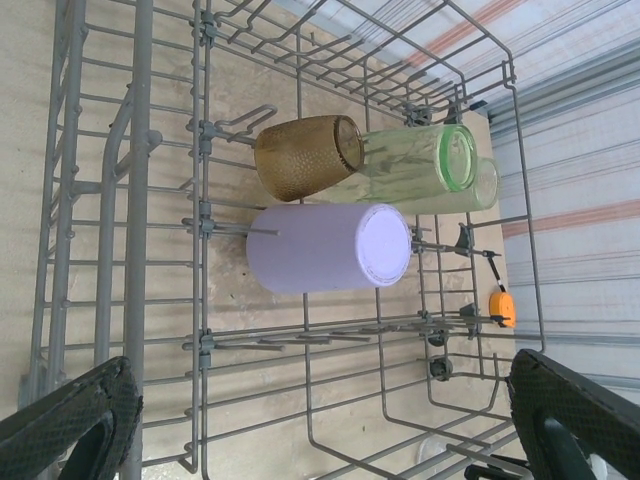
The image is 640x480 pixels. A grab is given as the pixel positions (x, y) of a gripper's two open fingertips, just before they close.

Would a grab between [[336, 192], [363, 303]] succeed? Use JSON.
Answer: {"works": true}

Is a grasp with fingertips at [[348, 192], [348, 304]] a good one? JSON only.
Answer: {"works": true}

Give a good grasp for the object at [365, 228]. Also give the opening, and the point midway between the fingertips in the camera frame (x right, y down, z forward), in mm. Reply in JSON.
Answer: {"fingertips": [[342, 193], [367, 300]], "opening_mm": 84, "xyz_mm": [30, 7, 300]}

